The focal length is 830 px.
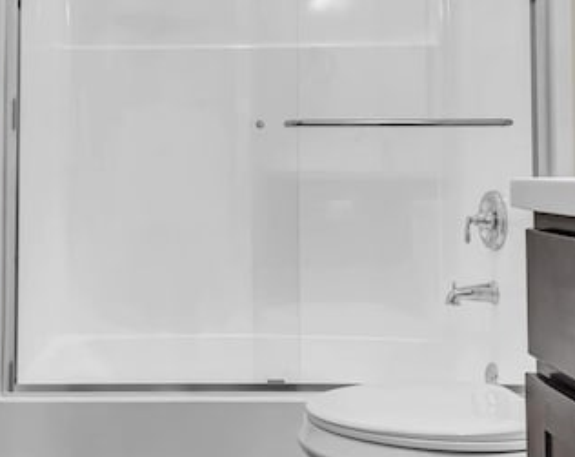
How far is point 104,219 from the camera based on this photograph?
225 centimetres

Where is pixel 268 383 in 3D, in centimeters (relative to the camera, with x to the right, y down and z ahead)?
(-5, 38, 213)

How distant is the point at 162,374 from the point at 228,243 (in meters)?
0.38

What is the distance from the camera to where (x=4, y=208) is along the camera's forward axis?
206cm

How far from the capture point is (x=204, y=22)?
7.27ft

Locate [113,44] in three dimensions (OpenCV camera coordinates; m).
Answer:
(-0.47, -0.50, 2.20)

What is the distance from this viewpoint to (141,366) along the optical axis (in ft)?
7.17

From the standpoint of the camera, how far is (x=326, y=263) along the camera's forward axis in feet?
7.37

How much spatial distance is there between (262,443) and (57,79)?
3.46 feet

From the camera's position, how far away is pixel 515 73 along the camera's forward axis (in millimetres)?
2103

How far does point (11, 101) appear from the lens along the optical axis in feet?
6.74

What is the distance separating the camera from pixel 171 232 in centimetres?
228

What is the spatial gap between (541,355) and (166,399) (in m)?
1.28

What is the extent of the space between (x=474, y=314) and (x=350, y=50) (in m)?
0.77

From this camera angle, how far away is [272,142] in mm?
2219

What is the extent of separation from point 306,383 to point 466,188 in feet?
2.13

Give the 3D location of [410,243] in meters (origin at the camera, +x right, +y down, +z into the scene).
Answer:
(0.33, 0.04, 2.22)

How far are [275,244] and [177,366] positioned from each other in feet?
1.33
